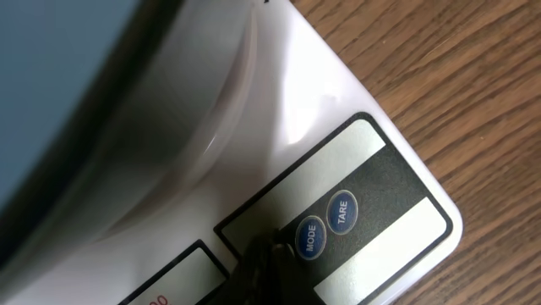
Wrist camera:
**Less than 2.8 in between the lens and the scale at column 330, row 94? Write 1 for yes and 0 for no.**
0

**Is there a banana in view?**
No, there isn't.

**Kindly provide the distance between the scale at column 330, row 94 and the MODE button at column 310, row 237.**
approx. 2.0 in

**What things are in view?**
White scale, two blue buttons, wood-grain surface, dark gripper tip

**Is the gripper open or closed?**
The gripper looks closed, though its dark tip is hard to see.

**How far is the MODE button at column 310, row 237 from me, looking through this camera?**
approx. 3.8 in

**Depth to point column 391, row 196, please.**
approx. 3.8 in

